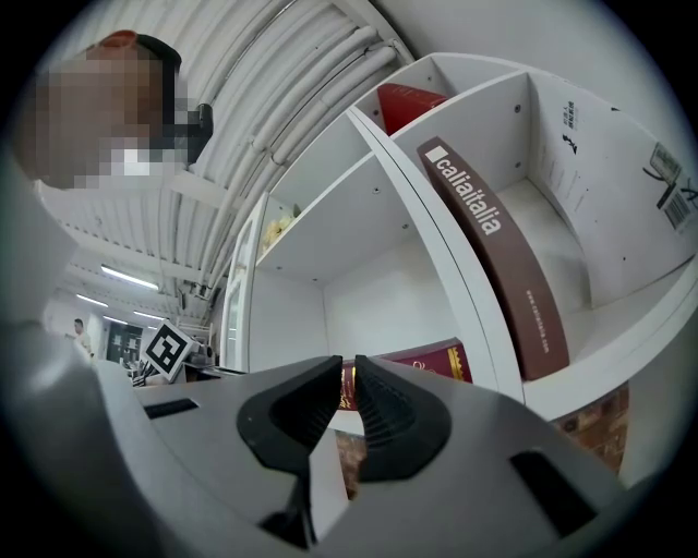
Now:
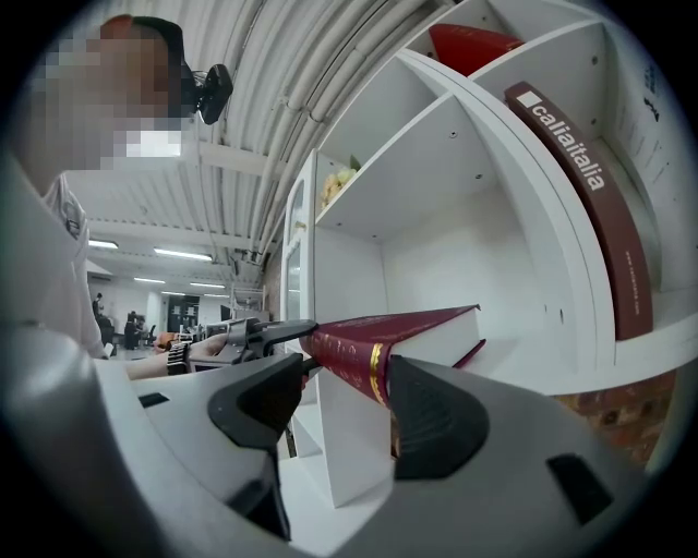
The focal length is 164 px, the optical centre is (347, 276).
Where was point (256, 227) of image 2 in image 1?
[208, 259]
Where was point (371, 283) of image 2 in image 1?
[310, 326]
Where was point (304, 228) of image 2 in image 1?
[245, 270]
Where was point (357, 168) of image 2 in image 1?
[296, 216]
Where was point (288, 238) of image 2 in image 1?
[232, 277]
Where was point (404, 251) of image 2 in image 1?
[342, 294]
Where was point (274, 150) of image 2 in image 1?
[234, 185]
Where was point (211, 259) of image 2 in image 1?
[157, 289]
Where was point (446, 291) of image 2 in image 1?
[380, 332]
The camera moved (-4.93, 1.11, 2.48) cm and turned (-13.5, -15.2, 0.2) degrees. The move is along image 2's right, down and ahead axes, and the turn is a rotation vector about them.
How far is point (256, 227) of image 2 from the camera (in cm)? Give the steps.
Match in image 1: (208, 259)
Lens distortion: too large to triangulate
Depth by eye ≈ 197.1 cm
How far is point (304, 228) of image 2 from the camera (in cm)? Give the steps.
Match in image 1: (245, 270)
Lens distortion: too large to triangulate
Depth by eye ≈ 43.1 cm
